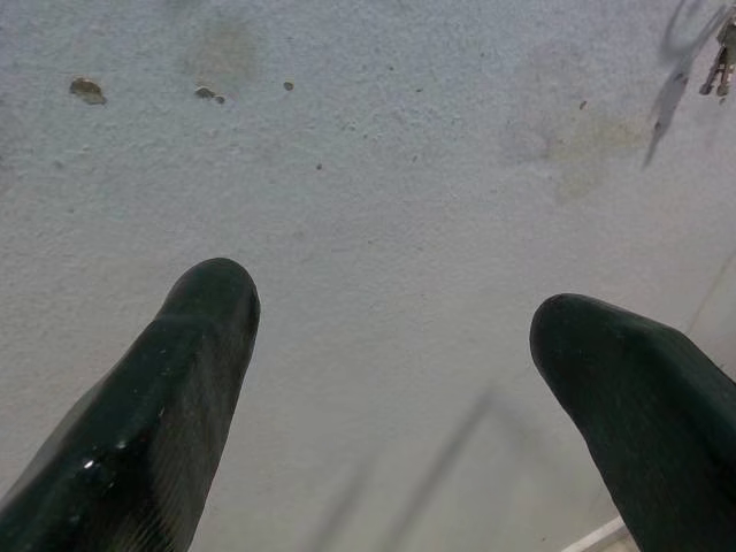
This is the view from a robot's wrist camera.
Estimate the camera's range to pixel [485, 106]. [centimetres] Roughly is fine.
21 centimetres
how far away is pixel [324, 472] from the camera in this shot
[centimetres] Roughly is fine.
31 centimetres
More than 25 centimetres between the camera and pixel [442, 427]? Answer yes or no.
yes
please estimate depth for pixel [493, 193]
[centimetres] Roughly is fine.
24 centimetres
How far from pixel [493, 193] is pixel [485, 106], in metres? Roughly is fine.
0.05 metres
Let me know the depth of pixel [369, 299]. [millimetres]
244 millimetres
